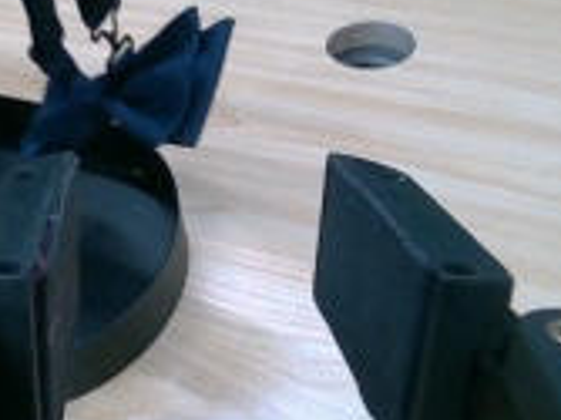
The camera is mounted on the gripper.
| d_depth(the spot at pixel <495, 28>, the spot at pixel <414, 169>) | 0.078 metres |
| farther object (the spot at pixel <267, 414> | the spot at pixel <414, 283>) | the spot at pixel <267, 414> |
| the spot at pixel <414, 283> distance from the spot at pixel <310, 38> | 0.384 metres |
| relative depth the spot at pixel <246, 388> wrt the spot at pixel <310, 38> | -0.164 metres |
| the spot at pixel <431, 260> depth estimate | 0.079 metres |
